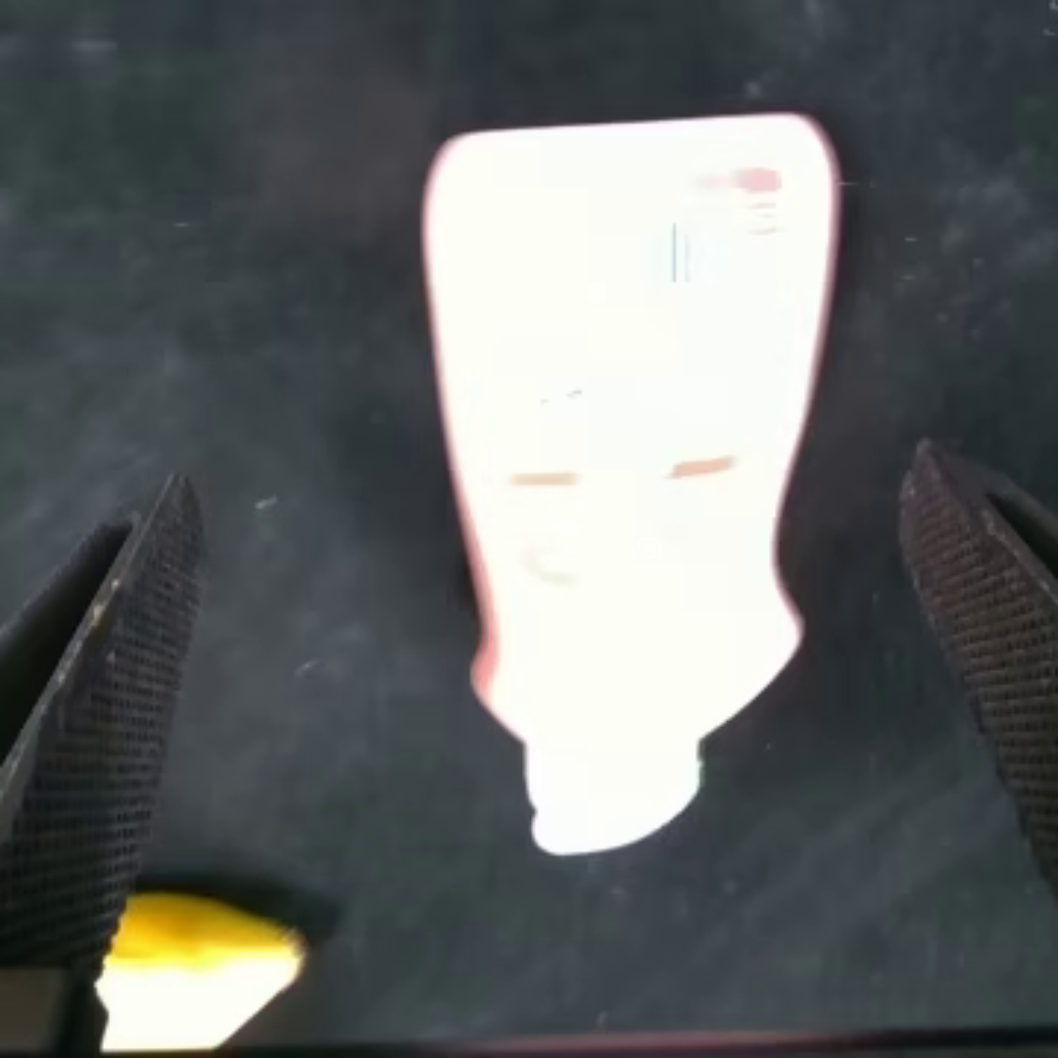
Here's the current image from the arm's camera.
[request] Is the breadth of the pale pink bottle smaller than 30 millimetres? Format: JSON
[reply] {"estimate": false}
